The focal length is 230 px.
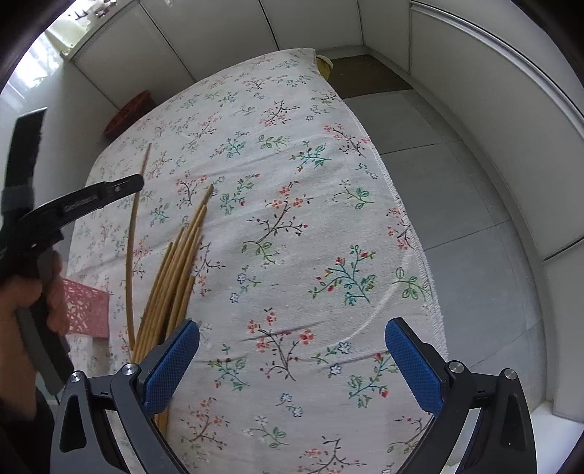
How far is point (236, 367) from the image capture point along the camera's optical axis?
16.8 cm

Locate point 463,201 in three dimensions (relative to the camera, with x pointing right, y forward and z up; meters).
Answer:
(0.448, 0.454, 0.145)

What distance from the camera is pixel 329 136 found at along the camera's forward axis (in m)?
0.213

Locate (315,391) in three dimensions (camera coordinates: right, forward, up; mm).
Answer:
(16, 146, -101)

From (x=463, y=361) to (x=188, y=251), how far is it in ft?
1.866

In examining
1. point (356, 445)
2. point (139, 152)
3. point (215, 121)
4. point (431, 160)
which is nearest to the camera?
point (356, 445)

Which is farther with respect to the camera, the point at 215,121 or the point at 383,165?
the point at 215,121

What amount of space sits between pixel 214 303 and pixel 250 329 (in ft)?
0.145

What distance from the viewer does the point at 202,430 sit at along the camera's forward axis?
154mm

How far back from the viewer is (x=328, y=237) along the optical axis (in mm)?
181

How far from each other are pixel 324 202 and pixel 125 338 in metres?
0.283

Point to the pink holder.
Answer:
(88, 310)

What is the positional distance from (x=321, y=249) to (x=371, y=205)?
5.8 centimetres

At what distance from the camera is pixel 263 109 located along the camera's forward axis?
26.0 cm

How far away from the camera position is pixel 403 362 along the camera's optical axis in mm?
86

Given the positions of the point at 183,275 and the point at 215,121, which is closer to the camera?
the point at 183,275

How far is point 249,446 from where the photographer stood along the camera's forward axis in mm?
140

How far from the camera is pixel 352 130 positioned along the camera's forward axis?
0.222 metres
